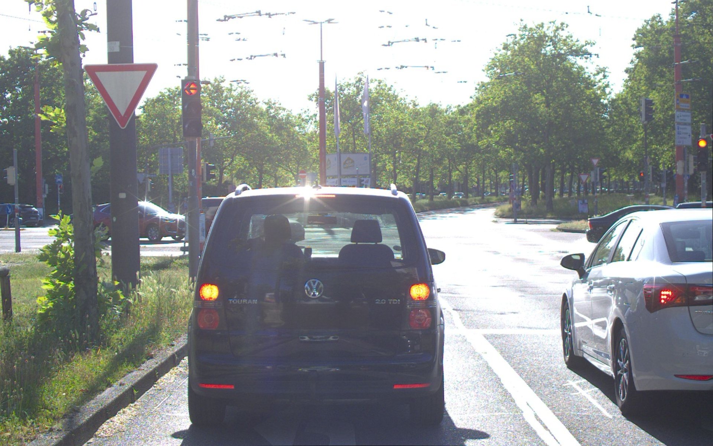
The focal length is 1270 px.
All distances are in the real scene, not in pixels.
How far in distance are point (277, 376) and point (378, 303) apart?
780 millimetres

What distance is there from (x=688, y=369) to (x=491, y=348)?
5.05 meters

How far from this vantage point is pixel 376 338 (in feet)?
25.9

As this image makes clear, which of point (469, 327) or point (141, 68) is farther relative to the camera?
point (469, 327)

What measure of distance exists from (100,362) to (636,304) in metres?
4.44

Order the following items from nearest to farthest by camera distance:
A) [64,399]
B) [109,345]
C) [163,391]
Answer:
1. [64,399]
2. [163,391]
3. [109,345]

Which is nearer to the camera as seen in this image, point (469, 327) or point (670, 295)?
point (670, 295)

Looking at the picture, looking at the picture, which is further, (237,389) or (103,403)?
(103,403)

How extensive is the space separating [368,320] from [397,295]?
24cm

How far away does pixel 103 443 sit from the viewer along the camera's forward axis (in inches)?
318

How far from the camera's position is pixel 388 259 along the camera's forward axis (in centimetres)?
806

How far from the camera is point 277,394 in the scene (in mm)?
7913

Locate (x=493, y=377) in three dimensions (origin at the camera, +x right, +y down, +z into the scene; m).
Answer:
(1.23, 1.39, 11.18)

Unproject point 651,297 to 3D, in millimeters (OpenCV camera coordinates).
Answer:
(2005, 532, 8568)

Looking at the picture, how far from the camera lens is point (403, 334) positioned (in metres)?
7.95

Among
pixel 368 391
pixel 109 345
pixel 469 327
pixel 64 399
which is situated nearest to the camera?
pixel 368 391

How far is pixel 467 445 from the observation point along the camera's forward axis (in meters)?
8.10

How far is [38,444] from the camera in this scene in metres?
7.36

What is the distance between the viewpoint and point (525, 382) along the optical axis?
1083 cm

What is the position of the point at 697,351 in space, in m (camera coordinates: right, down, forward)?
(2.20, 0.84, 8.14)

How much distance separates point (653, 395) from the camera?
8566 mm

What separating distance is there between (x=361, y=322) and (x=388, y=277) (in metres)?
0.32

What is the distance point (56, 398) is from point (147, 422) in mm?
650
